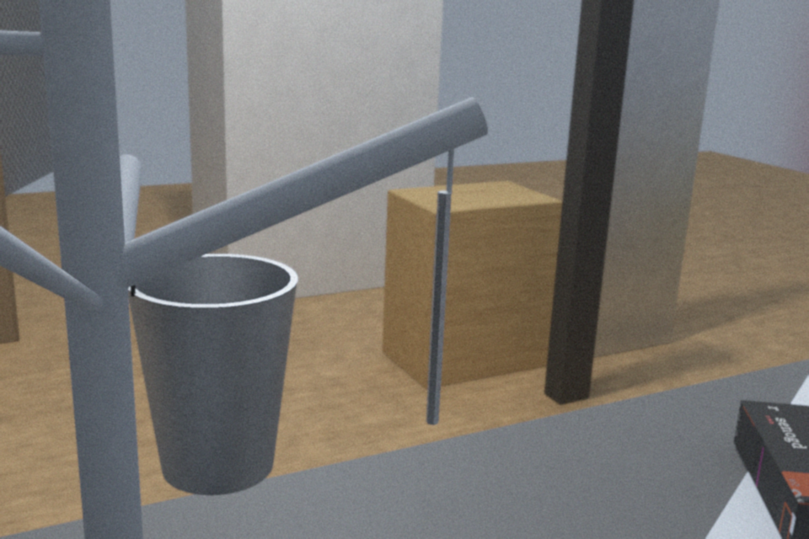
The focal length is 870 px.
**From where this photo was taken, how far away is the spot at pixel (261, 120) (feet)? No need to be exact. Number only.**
9

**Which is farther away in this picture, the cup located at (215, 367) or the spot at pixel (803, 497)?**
spot at pixel (803, 497)

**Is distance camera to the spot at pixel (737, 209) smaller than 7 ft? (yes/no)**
No.

